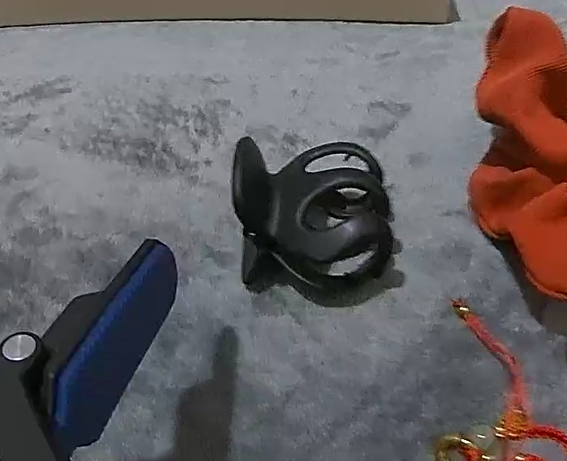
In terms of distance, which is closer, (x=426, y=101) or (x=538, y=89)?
(x=538, y=89)

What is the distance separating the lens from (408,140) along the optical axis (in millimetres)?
192

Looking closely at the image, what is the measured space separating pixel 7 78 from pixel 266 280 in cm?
18.8

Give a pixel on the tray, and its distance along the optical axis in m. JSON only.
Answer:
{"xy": [208, 6], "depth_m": 0.248}

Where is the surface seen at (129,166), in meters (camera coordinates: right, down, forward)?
(-0.063, -0.023, 0.194)

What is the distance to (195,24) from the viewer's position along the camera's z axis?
253mm

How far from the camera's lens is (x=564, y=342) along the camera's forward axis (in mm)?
138

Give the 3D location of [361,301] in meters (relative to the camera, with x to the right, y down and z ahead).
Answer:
(0.024, 0.023, 0.156)

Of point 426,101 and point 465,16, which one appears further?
point 465,16

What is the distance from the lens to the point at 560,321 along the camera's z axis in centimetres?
14.2

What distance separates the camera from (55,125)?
0.690 ft

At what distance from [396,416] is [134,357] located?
0.07 meters

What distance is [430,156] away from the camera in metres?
0.19

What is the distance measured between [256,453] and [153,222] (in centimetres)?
8.8

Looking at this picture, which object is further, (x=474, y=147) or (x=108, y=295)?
(x=474, y=147)

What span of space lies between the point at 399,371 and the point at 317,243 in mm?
45

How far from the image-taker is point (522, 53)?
13.5cm

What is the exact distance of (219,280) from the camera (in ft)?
0.54
